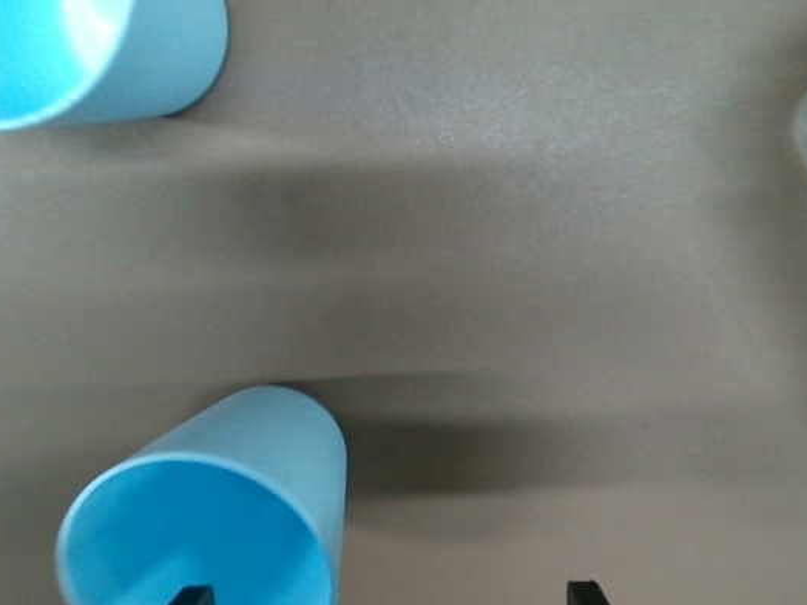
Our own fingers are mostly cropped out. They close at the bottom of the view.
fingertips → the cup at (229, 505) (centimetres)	10.2
